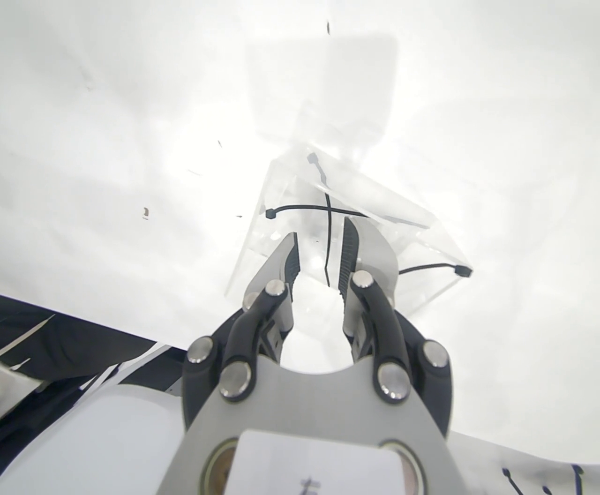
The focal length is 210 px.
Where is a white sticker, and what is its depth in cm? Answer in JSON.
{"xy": [269, 463], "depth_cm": 4.5}
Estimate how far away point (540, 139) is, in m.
0.095
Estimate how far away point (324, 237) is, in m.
0.142
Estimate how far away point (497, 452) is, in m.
1.779
